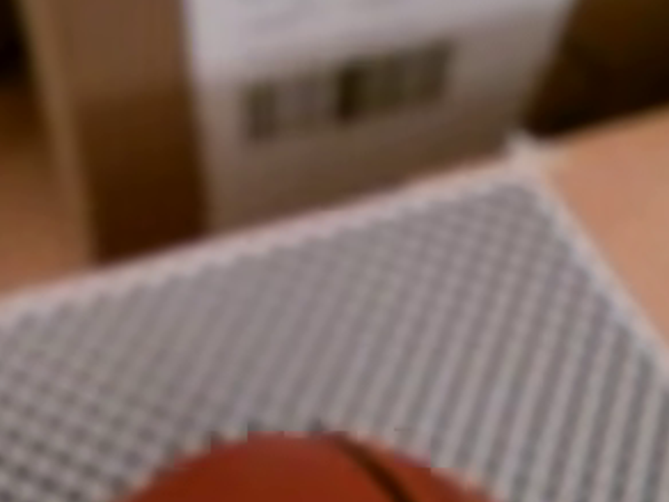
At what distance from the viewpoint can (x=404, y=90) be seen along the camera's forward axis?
46.1 cm

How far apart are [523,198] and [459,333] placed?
6.5 cm

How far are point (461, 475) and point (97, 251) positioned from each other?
0.993ft

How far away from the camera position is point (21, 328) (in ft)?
0.807

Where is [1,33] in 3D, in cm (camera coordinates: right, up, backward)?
(-38.2, 25.0, -90.9)

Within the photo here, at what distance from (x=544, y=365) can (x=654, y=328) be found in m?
0.044

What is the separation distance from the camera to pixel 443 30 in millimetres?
434

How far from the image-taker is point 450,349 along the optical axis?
0.866 feet

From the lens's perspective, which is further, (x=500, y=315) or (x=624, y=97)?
(x=624, y=97)

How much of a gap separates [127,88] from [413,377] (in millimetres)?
210

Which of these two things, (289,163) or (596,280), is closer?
(596,280)

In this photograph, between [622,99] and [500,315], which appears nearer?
[500,315]

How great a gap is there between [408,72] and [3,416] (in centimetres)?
29.8

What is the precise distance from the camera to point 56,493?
21.8cm

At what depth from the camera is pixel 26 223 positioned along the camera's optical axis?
2.874ft

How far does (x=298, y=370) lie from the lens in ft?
0.826

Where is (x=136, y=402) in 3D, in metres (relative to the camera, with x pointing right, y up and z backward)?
(-0.061, -0.046, -0.238)

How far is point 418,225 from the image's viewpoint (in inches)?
11.47

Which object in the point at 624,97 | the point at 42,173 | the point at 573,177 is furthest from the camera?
the point at 42,173

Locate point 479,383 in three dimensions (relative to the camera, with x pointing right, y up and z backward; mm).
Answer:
(46, -43, -258)

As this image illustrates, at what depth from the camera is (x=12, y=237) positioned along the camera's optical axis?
0.864 metres

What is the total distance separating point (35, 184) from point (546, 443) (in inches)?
31.08

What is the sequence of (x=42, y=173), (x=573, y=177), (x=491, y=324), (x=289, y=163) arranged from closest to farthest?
(x=491, y=324) → (x=573, y=177) → (x=289, y=163) → (x=42, y=173)
